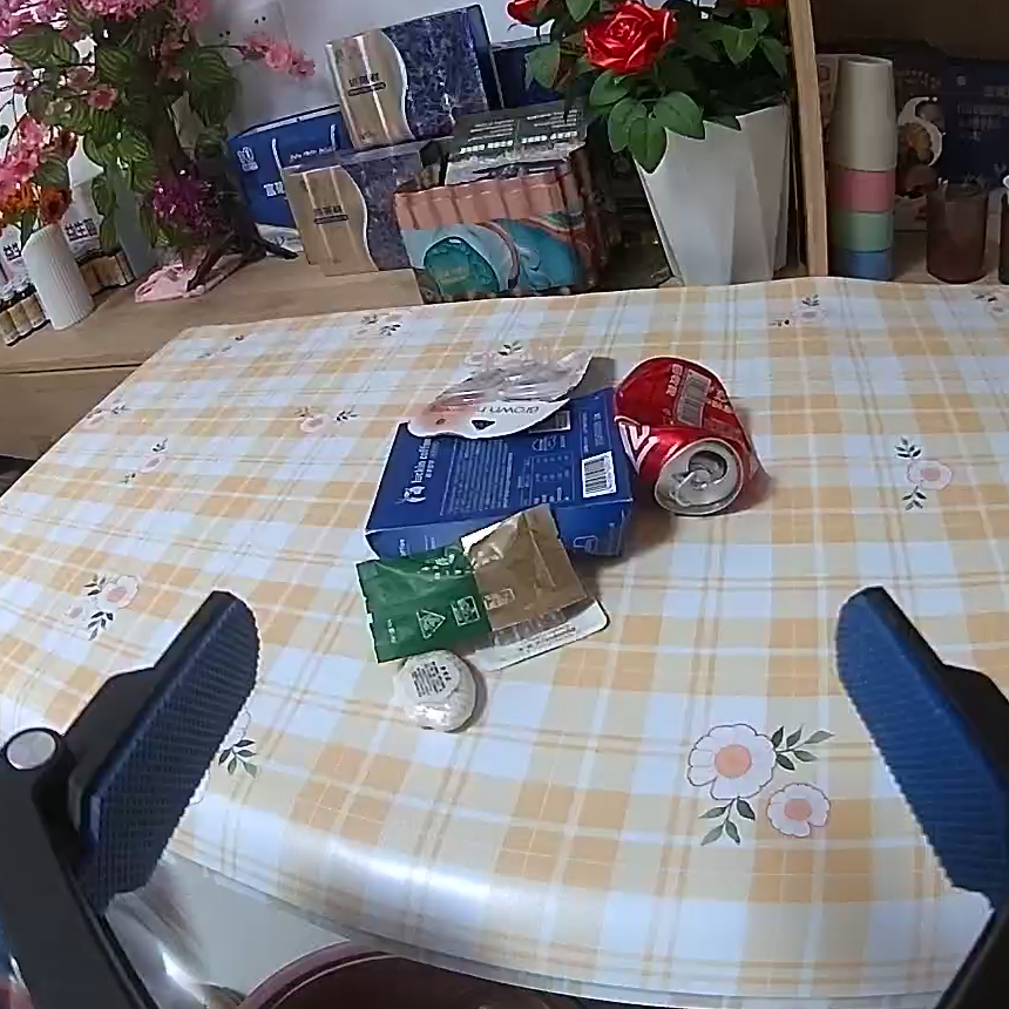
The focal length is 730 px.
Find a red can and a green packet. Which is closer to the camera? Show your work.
Red can: pixel (688, 442), depth ≈ 39.0 cm
Green packet: pixel (420, 601), depth ≈ 35.3 cm
Comparison: 35.3 < 39.0
Answer: green packet
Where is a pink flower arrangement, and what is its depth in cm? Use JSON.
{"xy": [88, 51], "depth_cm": 92.8}
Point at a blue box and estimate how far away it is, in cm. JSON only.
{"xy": [440, 489], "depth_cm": 41.9}
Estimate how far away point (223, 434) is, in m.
0.611
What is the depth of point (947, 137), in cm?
76.7
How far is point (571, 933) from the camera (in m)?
0.230
